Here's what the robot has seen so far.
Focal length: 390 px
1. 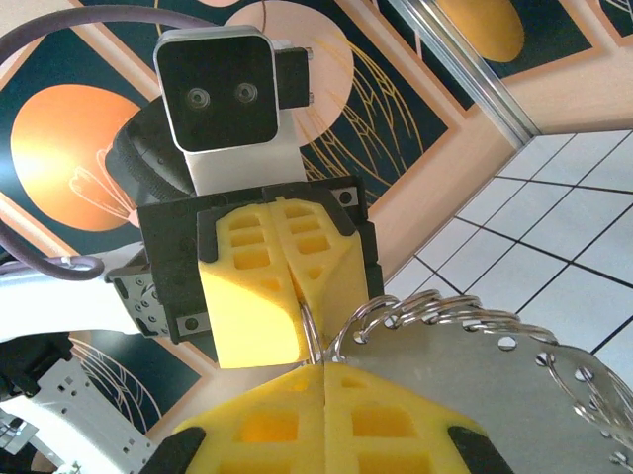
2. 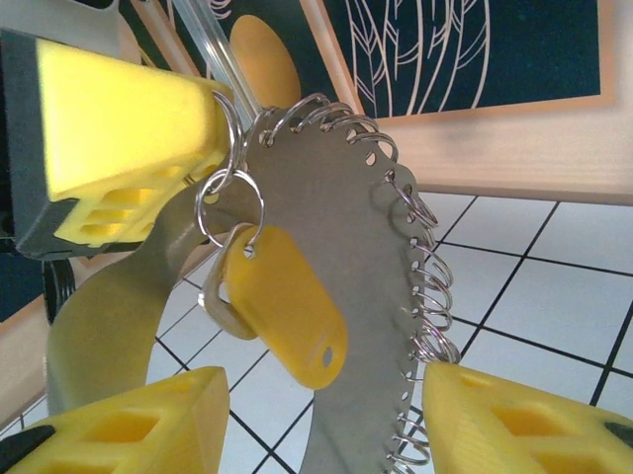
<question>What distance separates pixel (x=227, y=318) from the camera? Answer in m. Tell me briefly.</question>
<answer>About 0.083 m from the camera.</answer>
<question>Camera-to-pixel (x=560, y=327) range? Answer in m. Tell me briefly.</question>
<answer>Maybe 0.329 m.</answer>
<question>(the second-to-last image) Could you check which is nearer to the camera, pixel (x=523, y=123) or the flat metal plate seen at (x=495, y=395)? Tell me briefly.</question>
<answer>The flat metal plate seen at (x=495, y=395), I think.</answer>
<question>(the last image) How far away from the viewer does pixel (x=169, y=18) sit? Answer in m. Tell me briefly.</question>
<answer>It's roughly 0.671 m from the lens.</answer>
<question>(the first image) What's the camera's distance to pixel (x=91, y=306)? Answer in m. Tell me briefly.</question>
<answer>Around 0.299 m.</answer>
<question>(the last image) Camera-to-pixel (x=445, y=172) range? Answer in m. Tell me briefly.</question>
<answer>Somewhere near 0.567 m.</answer>
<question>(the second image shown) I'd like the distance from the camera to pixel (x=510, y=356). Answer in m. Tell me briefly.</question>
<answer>About 0.327 m from the camera.</answer>
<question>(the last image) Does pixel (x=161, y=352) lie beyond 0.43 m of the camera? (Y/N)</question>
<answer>Y</answer>
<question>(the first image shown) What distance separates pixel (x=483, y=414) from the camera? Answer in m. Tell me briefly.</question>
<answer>I'd say 0.114 m.</answer>
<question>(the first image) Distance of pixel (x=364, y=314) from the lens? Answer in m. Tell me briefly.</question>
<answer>That's 0.108 m.</answer>
